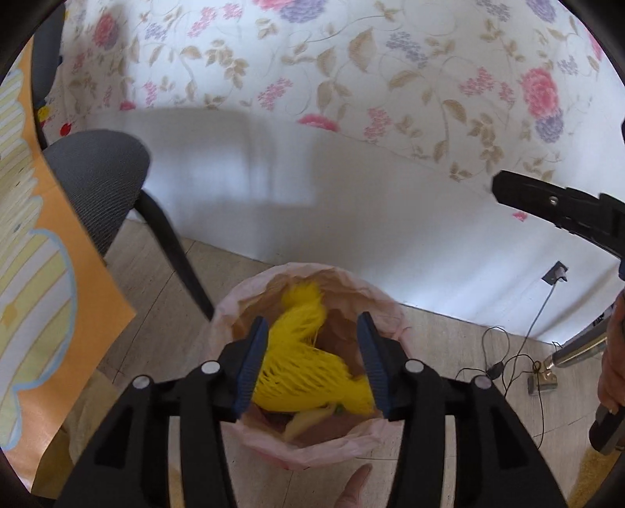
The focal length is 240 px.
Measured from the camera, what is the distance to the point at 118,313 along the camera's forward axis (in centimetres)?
11.2

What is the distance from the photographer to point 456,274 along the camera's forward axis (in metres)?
0.564

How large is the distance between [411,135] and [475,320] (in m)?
0.680

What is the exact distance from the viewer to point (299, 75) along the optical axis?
31.5 centimetres

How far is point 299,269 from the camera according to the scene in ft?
1.130

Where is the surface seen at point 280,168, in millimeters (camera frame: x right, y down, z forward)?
(-64, -194, 461)

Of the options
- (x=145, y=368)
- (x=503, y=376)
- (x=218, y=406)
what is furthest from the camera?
(x=503, y=376)

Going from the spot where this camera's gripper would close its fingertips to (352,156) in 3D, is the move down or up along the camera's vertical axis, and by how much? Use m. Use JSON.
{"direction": "up", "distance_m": 0.233}

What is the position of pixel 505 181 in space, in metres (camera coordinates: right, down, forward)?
(0.102, -0.043, 0.091)

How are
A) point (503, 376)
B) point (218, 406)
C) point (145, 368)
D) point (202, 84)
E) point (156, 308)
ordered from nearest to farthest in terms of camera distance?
point (218, 406) → point (202, 84) → point (145, 368) → point (156, 308) → point (503, 376)

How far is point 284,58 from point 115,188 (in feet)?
1.163

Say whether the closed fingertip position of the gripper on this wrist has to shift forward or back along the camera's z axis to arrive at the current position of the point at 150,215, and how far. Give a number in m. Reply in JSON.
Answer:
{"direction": "forward", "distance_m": 0.025}

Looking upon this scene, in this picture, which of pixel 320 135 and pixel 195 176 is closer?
pixel 320 135

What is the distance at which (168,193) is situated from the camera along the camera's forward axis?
1.857ft

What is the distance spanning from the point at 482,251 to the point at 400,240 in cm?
22.3

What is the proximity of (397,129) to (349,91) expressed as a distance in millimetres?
106

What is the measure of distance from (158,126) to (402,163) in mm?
548

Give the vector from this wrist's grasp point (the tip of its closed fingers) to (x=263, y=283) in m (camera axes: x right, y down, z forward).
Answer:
(-0.065, -0.008, 0.188)

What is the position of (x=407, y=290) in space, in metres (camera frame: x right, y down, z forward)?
(0.272, 0.077, 0.648)

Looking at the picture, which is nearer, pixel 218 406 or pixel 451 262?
pixel 218 406

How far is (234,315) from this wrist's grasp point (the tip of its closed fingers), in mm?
184

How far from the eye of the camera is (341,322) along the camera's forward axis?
1.275 feet

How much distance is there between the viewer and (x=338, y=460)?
18.9 centimetres

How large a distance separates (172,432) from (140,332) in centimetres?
25.9

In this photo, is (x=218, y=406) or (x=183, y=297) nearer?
(x=218, y=406)

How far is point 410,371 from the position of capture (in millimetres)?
71

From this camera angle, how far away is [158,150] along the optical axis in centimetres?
46.7
